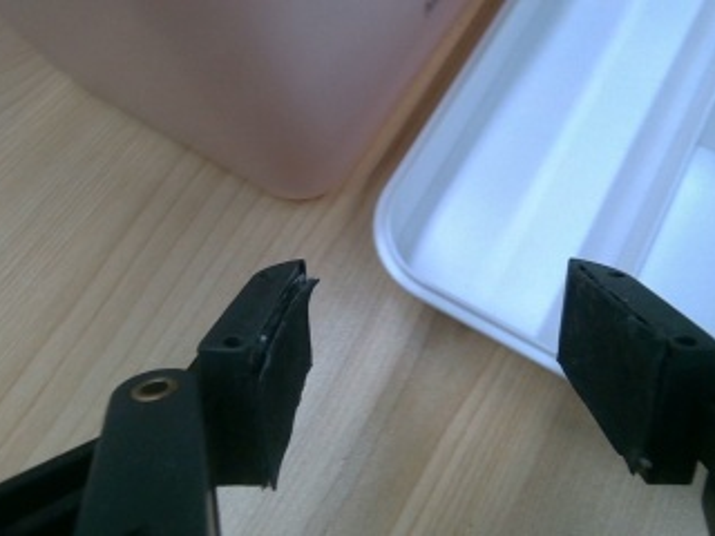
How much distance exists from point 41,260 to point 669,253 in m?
0.237

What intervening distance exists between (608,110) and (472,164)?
2.35 inches

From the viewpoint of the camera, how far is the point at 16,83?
225 millimetres

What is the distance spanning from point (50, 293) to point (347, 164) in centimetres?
12.4

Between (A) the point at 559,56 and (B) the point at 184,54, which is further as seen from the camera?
(A) the point at 559,56

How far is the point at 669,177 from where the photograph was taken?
0.571 feet

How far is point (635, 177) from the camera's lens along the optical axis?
176 millimetres

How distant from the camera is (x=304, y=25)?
4.78 inches

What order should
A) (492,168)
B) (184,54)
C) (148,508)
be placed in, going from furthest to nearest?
1. (492,168)
2. (184,54)
3. (148,508)

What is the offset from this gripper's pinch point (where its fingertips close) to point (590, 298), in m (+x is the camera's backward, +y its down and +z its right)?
(0.026, -0.002, 0.027)

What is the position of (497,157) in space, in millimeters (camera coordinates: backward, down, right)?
(-185, -43, 54)

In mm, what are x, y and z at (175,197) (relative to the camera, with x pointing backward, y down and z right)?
(-197, -28, -72)

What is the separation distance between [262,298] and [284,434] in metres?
0.024

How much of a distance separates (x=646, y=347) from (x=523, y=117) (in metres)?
0.141

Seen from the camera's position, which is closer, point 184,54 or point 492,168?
point 184,54

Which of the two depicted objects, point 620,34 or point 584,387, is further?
point 620,34

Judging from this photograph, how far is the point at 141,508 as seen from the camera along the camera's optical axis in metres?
0.050

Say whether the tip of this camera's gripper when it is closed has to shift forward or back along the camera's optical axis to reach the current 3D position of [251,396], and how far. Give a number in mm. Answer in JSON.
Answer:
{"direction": "back", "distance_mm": 41}

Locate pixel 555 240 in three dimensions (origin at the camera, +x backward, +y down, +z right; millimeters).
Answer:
(-173, -10, 72)

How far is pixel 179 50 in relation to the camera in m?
0.126

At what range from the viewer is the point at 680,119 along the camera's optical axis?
18.2 cm

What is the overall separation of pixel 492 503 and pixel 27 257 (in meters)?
0.194

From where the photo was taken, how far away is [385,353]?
0.168 meters

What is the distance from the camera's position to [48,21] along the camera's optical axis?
6.32 inches

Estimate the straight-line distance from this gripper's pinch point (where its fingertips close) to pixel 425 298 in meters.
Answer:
0.033

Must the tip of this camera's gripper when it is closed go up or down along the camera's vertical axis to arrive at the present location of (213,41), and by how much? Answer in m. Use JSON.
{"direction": "up", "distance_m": 0.062}

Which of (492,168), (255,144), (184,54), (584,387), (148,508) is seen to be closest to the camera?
(148,508)
